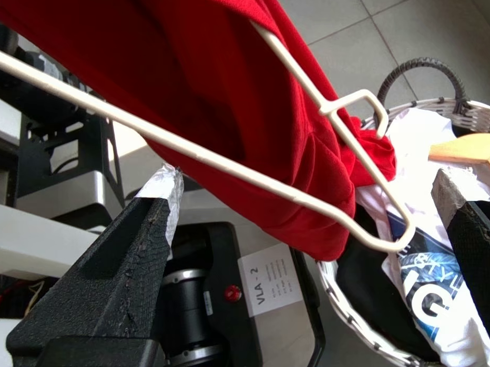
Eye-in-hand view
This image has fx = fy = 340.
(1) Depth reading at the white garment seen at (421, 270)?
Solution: 417 millimetres
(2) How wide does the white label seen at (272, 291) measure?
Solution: 94 millimetres
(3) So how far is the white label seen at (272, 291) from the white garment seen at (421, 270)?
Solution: 253 millimetres
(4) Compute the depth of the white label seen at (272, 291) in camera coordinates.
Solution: 571 millimetres
